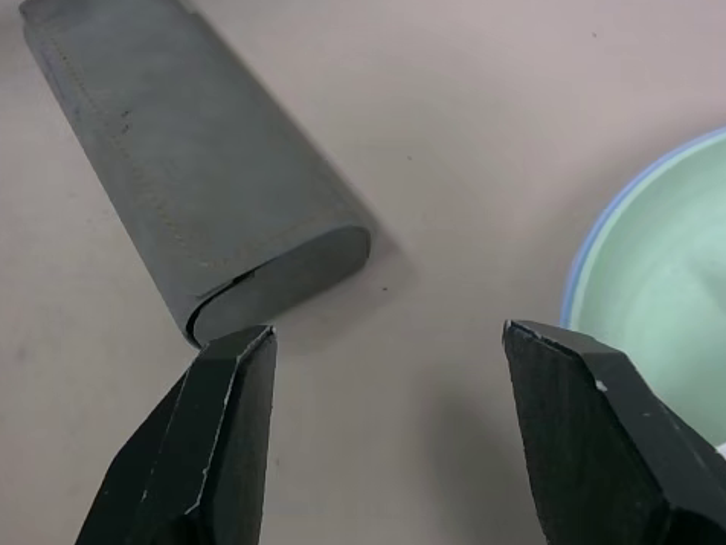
the spot at (x=334, y=171) camera distance ... 6.7 inches
distance camera to the spot at (x=598, y=370) ... 2.6 inches
depth order the spot at (x=533, y=332) vs the spot at (x=484, y=379) - farther ... The spot at (x=484, y=379)
dist the spot at (x=533, y=332) to the spot at (x=232, y=283) ... 2.7 inches
the spot at (x=589, y=483) distance from lens ... 2.6 inches
viewer distance to the spot at (x=232, y=283) ... 5.0 inches
depth of the spot at (x=537, y=457) ... 3.1 inches
